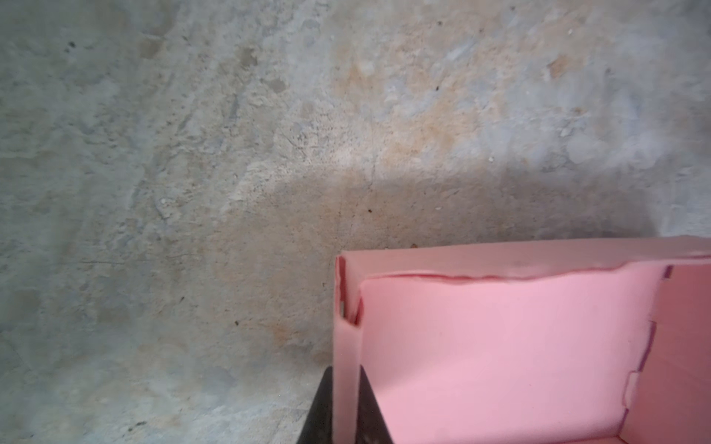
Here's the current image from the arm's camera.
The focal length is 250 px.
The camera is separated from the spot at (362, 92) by 9.7 centimetres.
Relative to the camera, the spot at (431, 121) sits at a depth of 10.0 centimetres.
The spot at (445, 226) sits 10.7 centimetres from the camera.
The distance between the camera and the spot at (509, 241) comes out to 11.0 centimetres.
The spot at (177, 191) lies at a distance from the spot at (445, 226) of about 11.1 centimetres.
